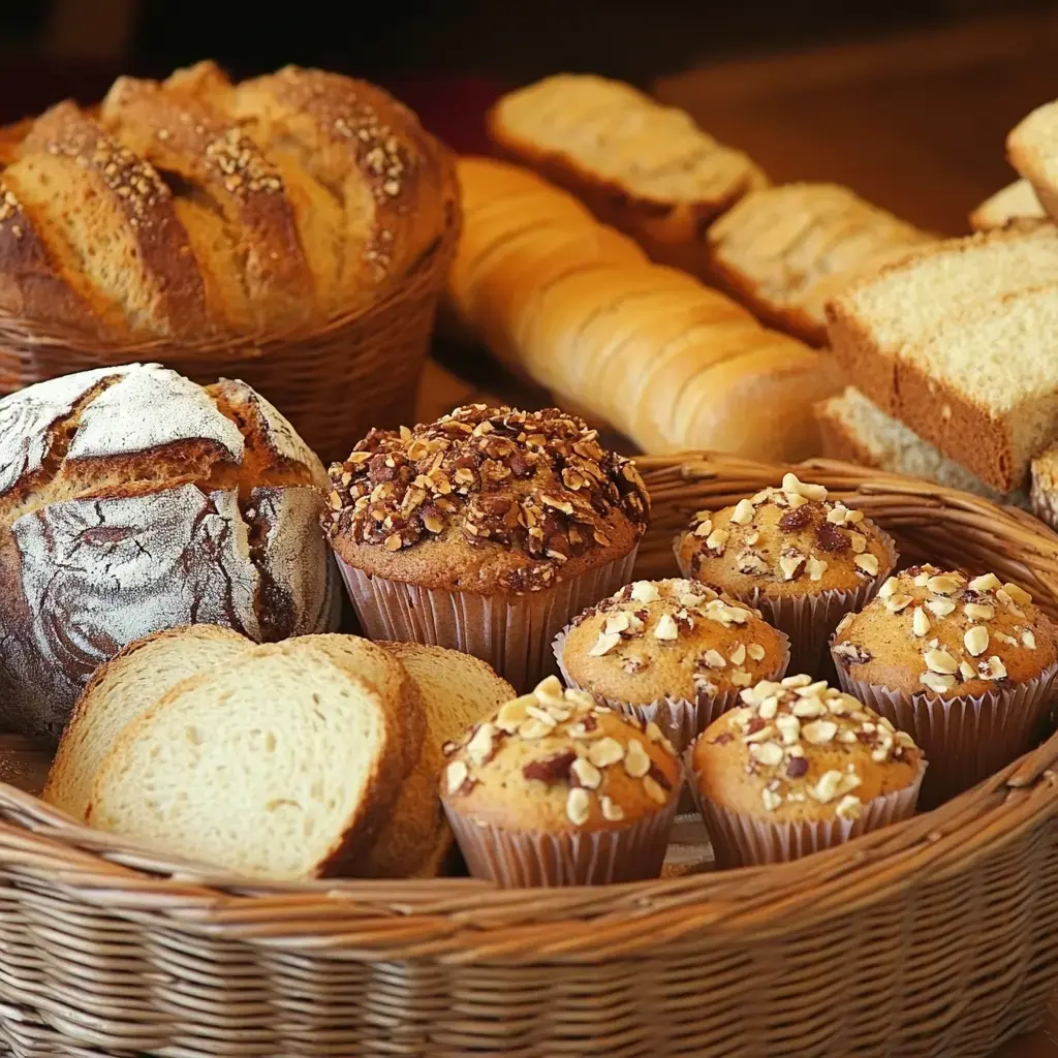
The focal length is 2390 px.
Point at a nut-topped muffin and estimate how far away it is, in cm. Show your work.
Position in the image: (486, 531)
Edge pixels: (334, 543), (648, 516)
Size in pixels = sqrt((648 - 334)^2 + (543 - 516)^2) = 315 px
Real size: about 10.6 cm
Depth = focal length * real size / size in pixels = 2390 * 10.6 / 315 = 80.4 cm
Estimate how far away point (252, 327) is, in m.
0.947
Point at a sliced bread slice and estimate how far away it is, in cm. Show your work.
Position in the image: (258, 766)
Edge pixels: (93, 794), (398, 743)
Size in pixels = sqrt((398 - 93)^2 + (794 - 743)^2) = 309 px
Real size: about 9.1 cm
Depth = focal length * real size / size in pixels = 2390 * 9.1 / 309 = 70.4 cm
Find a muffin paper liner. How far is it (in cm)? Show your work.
Position in the image: (481, 617)
Edge pixels: (356, 615), (625, 583)
Size in pixels = sqrt((625 - 356)^2 + (615 - 583)^2) = 271 px
Real size: about 9.2 cm
Depth = focal length * real size / size in pixels = 2390 * 9.2 / 271 = 81.1 cm
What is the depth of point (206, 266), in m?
0.946
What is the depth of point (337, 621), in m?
0.848
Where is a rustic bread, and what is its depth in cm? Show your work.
Position in the image: (626, 331)
Edge pixels: (465, 238), (817, 438)
Size in pixels = sqrt((817 - 465)^2 + (438 - 238)^2) = 405 px
Real size: about 18.7 cm
Depth = focal length * real size / size in pixels = 2390 * 18.7 / 405 = 110.4 cm
